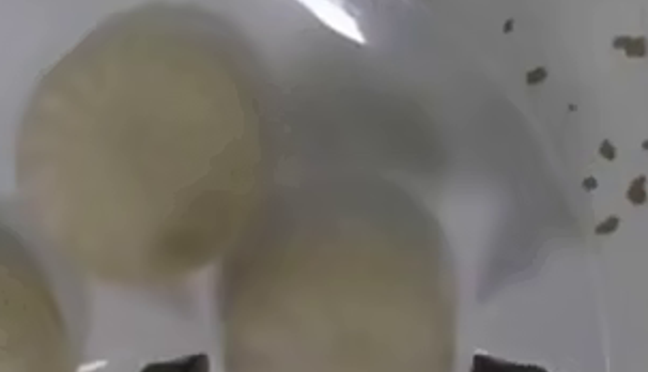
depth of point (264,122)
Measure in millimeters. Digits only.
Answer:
240
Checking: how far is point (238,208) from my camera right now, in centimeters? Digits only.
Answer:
23.8
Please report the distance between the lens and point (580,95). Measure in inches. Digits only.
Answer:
10.3
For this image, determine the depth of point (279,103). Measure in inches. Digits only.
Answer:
9.5
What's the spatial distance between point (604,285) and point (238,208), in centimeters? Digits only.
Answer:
13.7
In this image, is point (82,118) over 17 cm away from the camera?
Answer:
Yes.
